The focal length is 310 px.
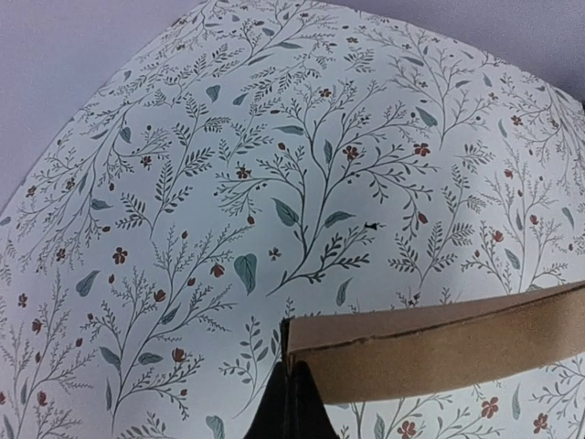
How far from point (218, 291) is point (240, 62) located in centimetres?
29.5

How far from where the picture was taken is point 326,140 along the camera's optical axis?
30.5cm

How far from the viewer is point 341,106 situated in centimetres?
32.7

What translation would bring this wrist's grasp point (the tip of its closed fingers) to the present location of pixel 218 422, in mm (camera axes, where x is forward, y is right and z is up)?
(103, -55, -103)

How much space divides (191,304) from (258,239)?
78mm

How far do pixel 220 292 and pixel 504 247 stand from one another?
25.7cm

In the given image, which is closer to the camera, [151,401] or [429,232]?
[151,401]

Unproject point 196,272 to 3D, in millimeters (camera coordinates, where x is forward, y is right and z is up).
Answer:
(251, -79, -48)

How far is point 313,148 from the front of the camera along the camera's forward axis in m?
0.301

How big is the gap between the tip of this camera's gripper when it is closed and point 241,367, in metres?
0.142

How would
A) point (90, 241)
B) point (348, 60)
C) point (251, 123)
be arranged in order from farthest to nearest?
point (348, 60) → point (251, 123) → point (90, 241)

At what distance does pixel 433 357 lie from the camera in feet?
0.297

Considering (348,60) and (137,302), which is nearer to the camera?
(137,302)

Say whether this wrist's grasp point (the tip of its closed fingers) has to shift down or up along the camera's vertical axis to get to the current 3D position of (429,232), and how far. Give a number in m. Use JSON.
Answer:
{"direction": "up", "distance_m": 0.037}

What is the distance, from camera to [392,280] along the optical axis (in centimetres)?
23.9

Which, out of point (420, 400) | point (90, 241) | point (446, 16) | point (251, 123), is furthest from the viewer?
point (446, 16)

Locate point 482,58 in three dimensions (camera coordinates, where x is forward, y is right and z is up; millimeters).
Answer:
(372, 292, 237)

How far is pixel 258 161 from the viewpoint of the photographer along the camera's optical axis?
299 millimetres

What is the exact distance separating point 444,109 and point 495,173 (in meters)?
0.097

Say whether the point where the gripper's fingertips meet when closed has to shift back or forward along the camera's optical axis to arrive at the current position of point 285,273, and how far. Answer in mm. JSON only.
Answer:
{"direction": "forward", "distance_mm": 155}

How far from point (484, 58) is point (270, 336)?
47.7 centimetres

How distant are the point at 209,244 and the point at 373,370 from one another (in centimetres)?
19.8

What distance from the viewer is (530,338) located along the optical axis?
9.0cm

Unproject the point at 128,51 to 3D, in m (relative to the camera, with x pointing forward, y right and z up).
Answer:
(0.402, -0.256, 0.258)

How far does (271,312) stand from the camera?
0.234 m

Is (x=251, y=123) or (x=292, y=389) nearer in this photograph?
(x=292, y=389)

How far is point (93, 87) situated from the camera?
0.375 meters
